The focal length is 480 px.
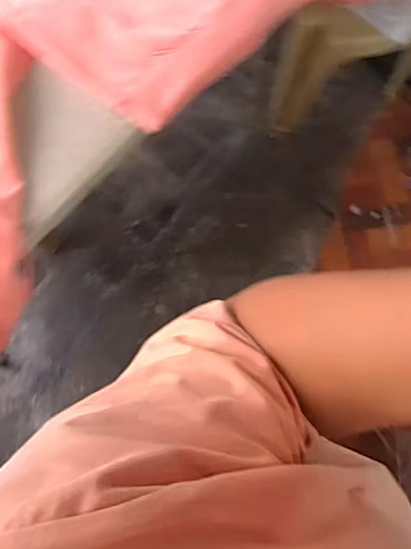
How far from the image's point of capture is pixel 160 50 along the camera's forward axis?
68.2 centimetres

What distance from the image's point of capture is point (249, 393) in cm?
24.0

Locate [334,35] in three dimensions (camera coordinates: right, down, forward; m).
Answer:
(0.322, -0.593, 1.135)

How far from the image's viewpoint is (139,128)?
0.698 meters

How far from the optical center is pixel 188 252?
147.4cm

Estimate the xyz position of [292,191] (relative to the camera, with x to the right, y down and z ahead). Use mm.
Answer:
(275, -267, 1514)

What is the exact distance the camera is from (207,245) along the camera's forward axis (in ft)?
4.892

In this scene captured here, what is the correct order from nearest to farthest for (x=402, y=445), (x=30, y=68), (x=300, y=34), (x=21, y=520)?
(x=21, y=520) → (x=30, y=68) → (x=300, y=34) → (x=402, y=445)

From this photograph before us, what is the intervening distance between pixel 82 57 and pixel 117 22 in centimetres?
8.2

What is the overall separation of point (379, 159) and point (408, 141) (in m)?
0.146

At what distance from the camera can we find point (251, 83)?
148.2 cm

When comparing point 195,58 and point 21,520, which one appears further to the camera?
point 195,58

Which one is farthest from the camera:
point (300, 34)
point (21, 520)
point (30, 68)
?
point (300, 34)

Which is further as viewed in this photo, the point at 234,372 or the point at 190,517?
the point at 234,372

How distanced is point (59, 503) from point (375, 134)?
1546 mm

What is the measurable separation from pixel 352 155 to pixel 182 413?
1.404 m

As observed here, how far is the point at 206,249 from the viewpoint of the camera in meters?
1.486

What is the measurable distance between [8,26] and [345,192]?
1.108m

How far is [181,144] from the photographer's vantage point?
5.120 ft

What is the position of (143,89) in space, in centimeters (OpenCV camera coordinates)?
(-9.3, -28.0, 68.8)

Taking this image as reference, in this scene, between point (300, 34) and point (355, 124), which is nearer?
point (300, 34)

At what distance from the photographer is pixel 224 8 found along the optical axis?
69.8cm

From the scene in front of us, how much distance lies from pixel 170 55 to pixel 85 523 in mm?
670
